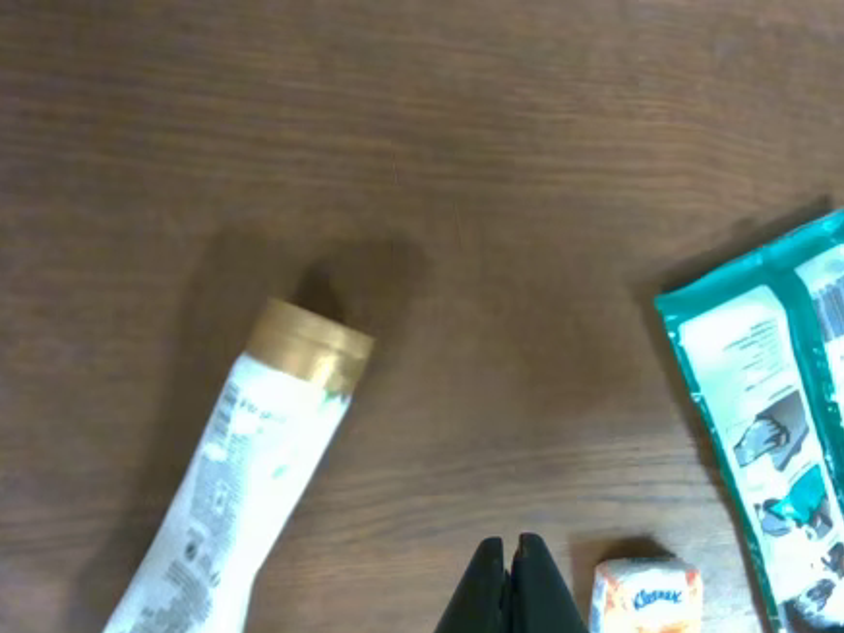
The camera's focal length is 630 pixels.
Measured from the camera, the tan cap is 245 millimetres away.
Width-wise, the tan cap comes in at 24 millimetres.
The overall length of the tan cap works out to 45 millimetres.
